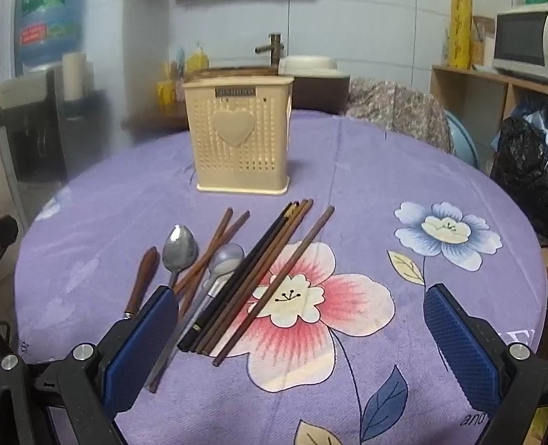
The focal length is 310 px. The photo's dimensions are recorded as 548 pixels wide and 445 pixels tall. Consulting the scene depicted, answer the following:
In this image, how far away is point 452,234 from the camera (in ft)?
1.05

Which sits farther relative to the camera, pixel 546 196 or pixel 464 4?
pixel 464 4

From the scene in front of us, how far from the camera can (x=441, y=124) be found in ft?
2.89

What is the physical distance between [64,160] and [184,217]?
0.85 m

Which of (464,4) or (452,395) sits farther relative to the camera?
(464,4)

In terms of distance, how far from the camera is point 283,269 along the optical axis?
0.935 ft

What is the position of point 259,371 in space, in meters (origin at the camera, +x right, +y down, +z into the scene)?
(-0.011, 0.103, 0.193)

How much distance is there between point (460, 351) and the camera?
0.243 feet

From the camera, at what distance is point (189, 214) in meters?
0.38

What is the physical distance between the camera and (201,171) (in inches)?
16.56

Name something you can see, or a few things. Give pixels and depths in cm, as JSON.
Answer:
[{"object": "microwave", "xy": [533, 39], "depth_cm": 53.5}, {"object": "purple flowered cloth", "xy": [399, 178], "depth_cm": 45.2}, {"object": "wooden-handled spoon", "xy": [143, 278], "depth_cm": 26.7}, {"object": "cream plastic utensil holder", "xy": [240, 134], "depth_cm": 37.8}]

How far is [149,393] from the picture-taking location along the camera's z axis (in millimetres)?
172

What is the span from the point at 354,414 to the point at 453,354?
0.365 feet

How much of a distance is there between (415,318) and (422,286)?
41 millimetres

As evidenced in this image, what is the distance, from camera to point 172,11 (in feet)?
3.77

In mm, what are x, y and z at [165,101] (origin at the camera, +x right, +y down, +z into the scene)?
(-487, -517, 1206)

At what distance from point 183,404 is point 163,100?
1297 millimetres

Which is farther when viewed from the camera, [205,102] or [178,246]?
[205,102]
